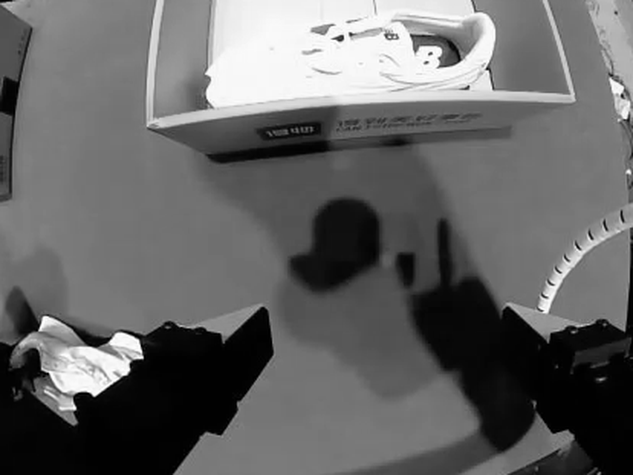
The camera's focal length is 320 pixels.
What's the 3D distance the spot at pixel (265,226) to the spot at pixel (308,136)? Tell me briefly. 111 millimeters
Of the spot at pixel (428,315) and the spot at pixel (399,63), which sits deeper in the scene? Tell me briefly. That would be the spot at pixel (428,315).
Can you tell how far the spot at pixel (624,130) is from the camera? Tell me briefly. The depth is 1041 millimeters.
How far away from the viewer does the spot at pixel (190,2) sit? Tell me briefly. I'd estimate 254 millimeters.
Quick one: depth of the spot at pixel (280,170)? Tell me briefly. It's roughly 351 millimeters from the lens.
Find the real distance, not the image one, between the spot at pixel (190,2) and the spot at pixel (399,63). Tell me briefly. 230 millimeters or so.
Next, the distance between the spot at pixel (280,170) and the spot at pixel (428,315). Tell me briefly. approx 242 millimeters
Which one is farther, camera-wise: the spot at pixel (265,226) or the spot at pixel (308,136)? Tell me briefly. The spot at pixel (265,226), I'd say.
